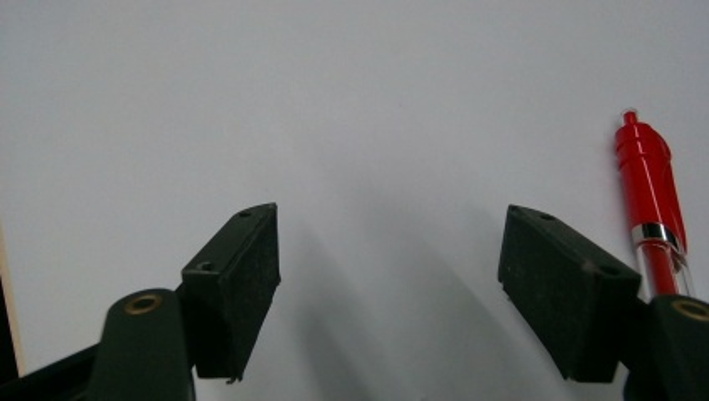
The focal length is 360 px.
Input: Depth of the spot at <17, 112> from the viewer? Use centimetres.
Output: 17.8
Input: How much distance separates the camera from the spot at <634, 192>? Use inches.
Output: 4.8
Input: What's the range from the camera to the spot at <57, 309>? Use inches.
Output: 4.8
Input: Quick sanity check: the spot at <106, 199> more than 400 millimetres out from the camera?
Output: Nope
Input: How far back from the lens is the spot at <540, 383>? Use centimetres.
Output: 10.0
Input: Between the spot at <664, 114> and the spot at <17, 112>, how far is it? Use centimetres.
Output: 29.4
